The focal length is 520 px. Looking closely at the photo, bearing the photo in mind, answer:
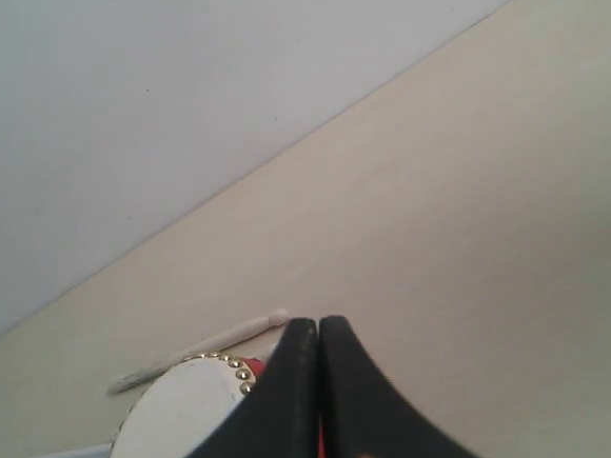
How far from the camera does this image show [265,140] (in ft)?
2.098

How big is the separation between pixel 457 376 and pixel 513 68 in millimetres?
314

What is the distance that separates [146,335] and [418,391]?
34.0 cm

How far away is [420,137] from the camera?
0.518 metres

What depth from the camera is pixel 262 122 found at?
2.033 ft

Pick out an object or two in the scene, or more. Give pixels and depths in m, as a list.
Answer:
- drum [179, 412]: 0.316 m

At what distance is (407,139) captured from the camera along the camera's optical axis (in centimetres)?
52.8

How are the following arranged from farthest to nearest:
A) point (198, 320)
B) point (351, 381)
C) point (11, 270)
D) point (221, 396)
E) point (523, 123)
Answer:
point (11, 270) > point (198, 320) > point (523, 123) > point (221, 396) > point (351, 381)

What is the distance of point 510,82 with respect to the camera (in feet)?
1.617

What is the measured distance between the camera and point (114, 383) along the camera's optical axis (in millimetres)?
558

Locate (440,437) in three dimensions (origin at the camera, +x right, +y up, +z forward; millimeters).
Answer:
(18, -28, 72)

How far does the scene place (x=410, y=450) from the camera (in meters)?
0.068

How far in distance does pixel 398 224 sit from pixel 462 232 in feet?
0.206

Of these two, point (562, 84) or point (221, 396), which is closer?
point (221, 396)

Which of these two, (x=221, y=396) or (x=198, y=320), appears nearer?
(x=221, y=396)

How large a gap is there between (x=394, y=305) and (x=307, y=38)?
1.013 feet

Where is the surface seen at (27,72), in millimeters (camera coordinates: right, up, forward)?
(-275, 156, 518)

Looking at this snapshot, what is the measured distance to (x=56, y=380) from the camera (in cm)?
63.3
